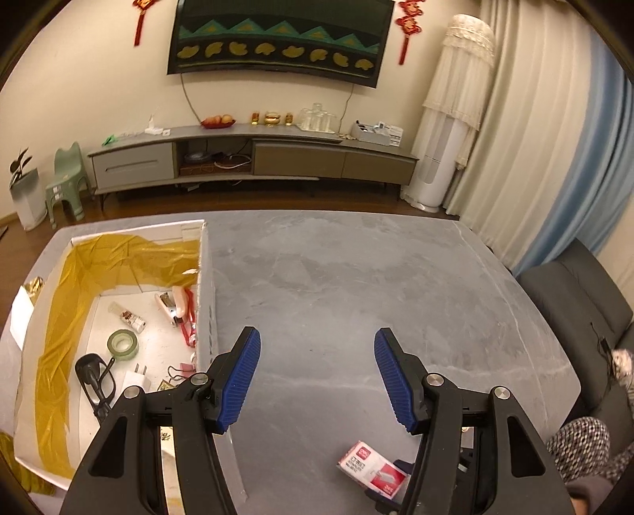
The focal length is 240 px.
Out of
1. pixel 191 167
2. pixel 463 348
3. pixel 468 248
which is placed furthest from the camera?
pixel 191 167

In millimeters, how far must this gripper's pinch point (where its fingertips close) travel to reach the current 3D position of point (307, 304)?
233

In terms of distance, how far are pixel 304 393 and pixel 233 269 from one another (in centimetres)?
23.0

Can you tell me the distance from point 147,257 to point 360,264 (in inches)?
14.16

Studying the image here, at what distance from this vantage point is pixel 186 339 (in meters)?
0.27

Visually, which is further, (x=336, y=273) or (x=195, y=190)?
(x=195, y=190)

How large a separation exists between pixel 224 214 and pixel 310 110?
1.30m

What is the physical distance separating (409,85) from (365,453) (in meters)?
2.19

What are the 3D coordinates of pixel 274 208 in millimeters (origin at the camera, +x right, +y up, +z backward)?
(-256, 366, -1433)

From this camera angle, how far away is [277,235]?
1.571 ft

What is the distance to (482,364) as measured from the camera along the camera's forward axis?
0.31 meters

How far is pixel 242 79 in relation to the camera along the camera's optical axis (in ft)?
3.88

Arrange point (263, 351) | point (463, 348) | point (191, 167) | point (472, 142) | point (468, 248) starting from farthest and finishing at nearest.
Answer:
point (472, 142) > point (191, 167) > point (468, 248) > point (463, 348) > point (263, 351)

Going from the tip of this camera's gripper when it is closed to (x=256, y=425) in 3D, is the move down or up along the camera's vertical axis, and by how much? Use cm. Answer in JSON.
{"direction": "down", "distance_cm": 13.5}

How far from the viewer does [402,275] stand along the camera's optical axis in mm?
452

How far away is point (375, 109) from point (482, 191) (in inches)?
41.69

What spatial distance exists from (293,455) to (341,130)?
191.2cm

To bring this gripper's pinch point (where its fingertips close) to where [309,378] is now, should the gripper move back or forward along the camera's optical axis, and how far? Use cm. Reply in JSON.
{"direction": "forward", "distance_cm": 14.4}

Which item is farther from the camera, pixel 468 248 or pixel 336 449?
pixel 468 248

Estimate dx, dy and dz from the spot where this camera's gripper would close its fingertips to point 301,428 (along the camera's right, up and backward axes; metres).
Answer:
(-0.017, -0.140, -0.095)

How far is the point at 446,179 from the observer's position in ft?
5.46

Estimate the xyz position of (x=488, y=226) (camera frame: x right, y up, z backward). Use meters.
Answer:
(1.325, 0.322, -1.525)

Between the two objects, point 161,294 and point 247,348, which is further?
point 161,294

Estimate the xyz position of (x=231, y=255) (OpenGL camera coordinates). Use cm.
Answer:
(-15.1, 2.3, -41.3)

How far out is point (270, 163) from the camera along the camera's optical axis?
4.368 feet

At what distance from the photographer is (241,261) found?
1.328 feet

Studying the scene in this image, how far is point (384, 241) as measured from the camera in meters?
0.53
